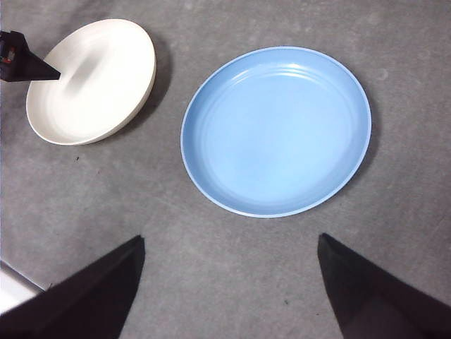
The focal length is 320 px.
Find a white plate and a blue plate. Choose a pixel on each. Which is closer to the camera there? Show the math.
White plate: pixel (91, 77), depth ≈ 46.1 cm
Blue plate: pixel (276, 130), depth ≈ 35.6 cm
Depths: 35.6 < 46.1
Closer to the camera: blue plate
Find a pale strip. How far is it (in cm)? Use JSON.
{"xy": [10, 286], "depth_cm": 37.7}
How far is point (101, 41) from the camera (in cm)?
47.0
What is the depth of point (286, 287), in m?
0.300
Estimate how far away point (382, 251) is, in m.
0.289
